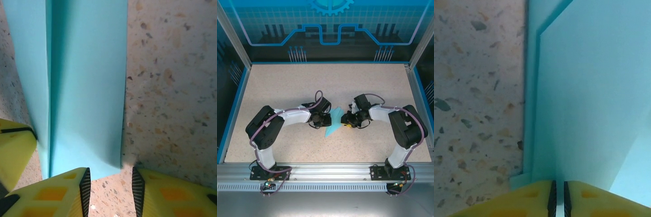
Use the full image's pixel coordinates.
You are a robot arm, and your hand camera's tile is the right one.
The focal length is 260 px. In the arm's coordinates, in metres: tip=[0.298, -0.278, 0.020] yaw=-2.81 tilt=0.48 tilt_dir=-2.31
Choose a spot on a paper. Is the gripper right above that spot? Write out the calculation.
Paper: at (629, 60)
Going straight down, the gripper lands at: (554, 184)
Error right in the picture ≈ 0.033 m
Error up in the picture ≈ 0.046 m
Picture right, in the arm's axes = (cos(yaw), sin(yaw)) = (cos(-2.81), sin(-2.81)) = (-0.946, -0.326)
Picture up, in the arm's axes = (-sin(yaw), cos(yaw)) = (0.326, -0.946)
Move = error right * picture right + error up * picture up = 0.033 * (-0.946, -0.326) + 0.046 * (0.326, -0.946) = (-0.016, -0.054) m
New position = tip + move = (0.298, -0.278) + (-0.016, -0.054) = (0.282, -0.332) m
Distance to move = sqrt((-0.016)^2 + (-0.054)^2) = 0.056 m
Lined up (within 0.02 m)? 0.056 >= 0.02, so no
